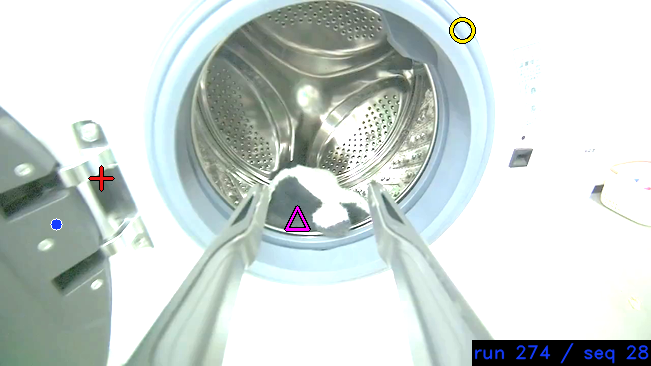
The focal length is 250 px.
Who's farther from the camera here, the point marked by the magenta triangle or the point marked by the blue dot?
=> The point marked by the magenta triangle.
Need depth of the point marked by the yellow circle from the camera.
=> Roughly 8.1 in from the viewpoint.
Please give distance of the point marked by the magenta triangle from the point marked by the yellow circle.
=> ~12.7 in
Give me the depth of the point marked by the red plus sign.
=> About 9.4 in from the camera.
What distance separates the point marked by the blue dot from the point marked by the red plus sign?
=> Roughly 2.5 in.
